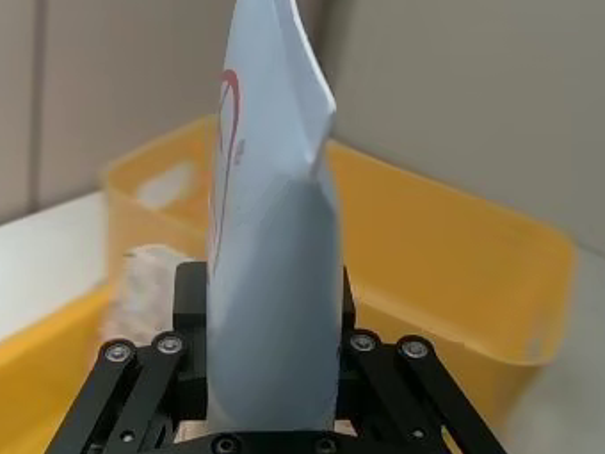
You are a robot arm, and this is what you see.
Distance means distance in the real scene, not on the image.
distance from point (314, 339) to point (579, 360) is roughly 51.8 cm
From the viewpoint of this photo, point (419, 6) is 76.0 cm away.
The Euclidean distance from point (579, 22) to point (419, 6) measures 16.3 cm.
